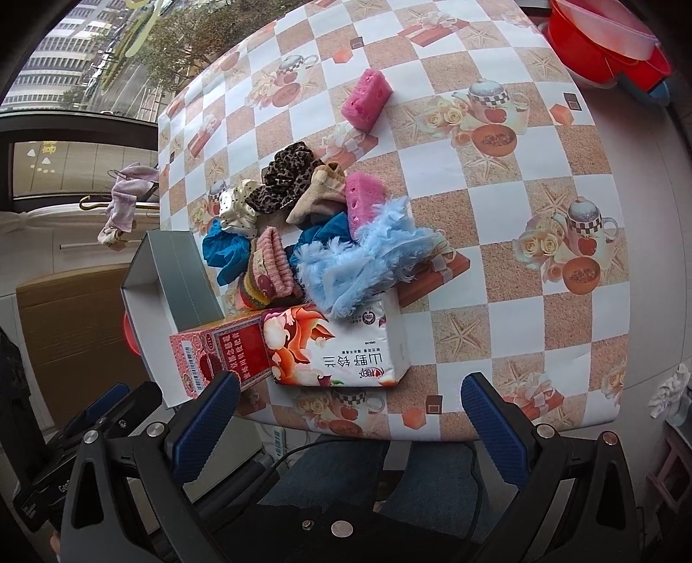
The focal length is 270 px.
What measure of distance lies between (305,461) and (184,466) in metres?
0.38

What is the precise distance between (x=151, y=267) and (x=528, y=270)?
0.64 m

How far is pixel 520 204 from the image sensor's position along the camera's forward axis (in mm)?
227

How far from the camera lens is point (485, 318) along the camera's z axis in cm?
26.3

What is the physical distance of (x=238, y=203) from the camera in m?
0.32

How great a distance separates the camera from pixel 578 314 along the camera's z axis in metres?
0.21

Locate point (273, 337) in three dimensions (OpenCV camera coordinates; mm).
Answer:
(-87, 47, 298)

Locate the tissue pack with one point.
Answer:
[342,347]

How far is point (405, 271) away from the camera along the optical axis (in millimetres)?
253

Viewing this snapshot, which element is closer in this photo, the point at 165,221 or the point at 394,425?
the point at 394,425

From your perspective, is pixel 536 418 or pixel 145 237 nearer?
pixel 536 418

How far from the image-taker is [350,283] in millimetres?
227

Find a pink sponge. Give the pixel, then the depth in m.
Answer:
(366, 202), 0.255 m

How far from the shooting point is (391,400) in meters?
0.32

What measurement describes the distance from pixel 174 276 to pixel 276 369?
0.23m

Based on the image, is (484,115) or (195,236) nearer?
(484,115)

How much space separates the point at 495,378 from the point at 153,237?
53.6 cm

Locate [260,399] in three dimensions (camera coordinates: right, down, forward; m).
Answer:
(-0.150, 0.174, 0.411)

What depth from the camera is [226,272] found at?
336mm
